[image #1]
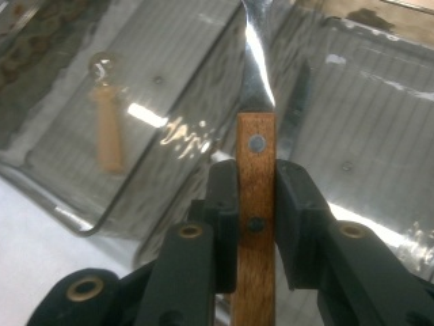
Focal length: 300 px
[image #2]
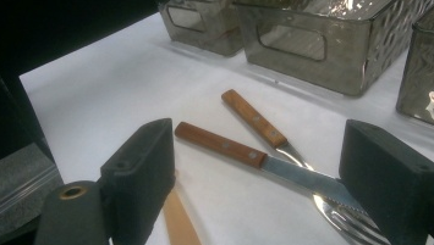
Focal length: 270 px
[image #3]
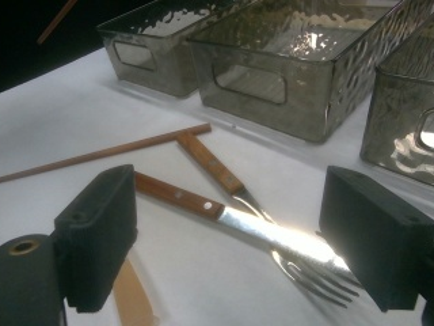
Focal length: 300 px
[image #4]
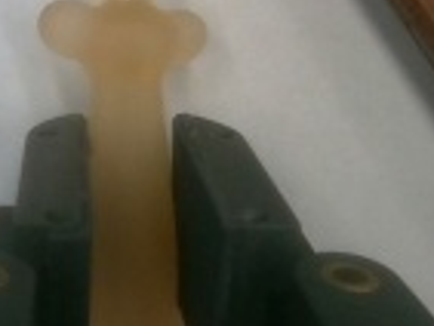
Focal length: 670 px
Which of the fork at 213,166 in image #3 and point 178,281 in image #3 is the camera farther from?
The fork at 213,166 in image #3
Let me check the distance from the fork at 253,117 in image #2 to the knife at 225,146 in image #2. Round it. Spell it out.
Four centimetres
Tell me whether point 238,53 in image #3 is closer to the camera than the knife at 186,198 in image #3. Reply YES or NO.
NO
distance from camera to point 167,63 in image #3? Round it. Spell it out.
Thirty-three centimetres
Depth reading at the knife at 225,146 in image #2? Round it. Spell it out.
Twenty-three centimetres
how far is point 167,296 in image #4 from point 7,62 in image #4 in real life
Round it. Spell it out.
Five centimetres
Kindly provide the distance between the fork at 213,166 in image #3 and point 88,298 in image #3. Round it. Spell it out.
Eighteen centimetres
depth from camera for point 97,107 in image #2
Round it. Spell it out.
Thirty-five centimetres
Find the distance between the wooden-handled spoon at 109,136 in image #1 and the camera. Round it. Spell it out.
Twenty-six centimetres
